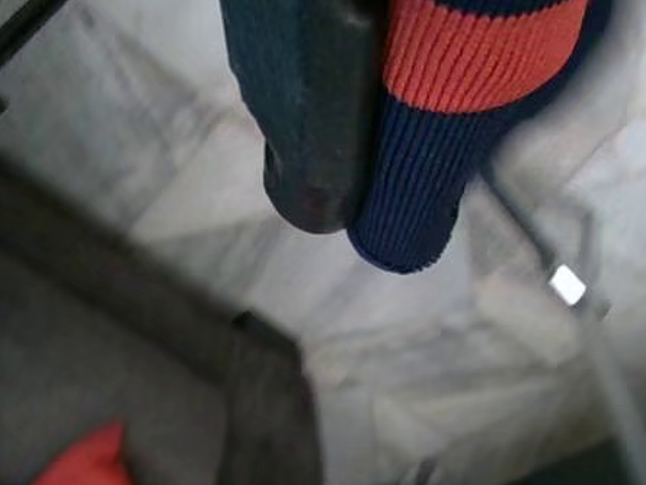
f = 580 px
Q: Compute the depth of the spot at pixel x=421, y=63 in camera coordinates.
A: about 6.0 cm
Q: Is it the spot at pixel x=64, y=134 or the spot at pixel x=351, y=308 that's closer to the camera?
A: the spot at pixel x=64, y=134
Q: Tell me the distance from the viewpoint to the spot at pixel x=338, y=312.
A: about 102.6 cm
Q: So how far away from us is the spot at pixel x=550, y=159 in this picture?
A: about 84.8 cm
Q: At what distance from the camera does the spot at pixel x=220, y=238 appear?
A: about 93.3 cm
